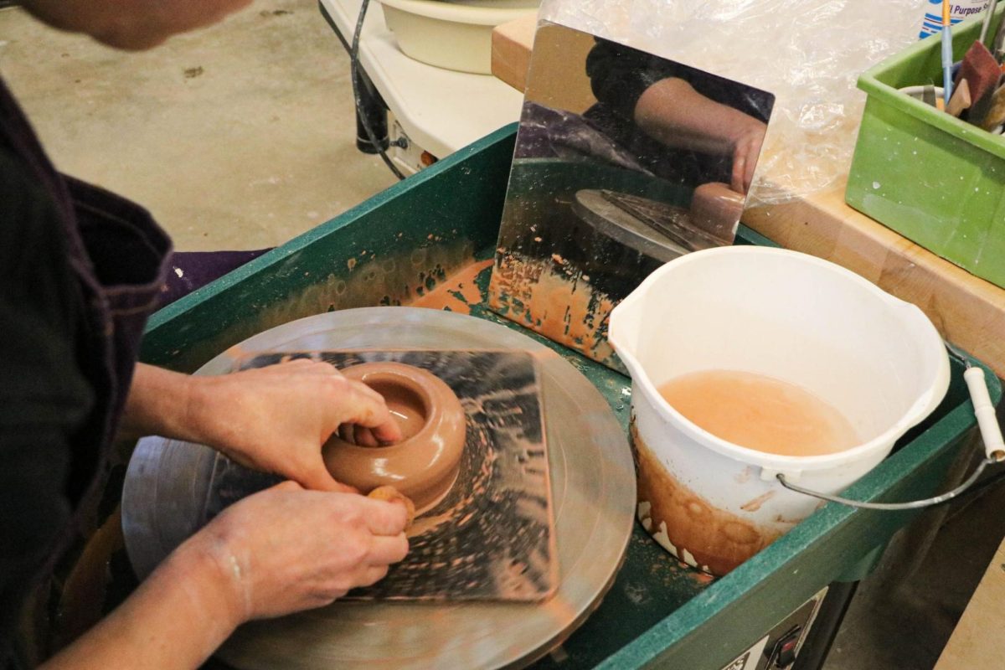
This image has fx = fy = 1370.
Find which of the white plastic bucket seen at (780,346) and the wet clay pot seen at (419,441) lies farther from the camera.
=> white plastic bucket
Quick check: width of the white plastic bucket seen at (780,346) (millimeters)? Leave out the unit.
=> 245
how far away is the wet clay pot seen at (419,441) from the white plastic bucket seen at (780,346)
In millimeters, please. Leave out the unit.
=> 328
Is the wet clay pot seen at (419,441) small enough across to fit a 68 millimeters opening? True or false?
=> false
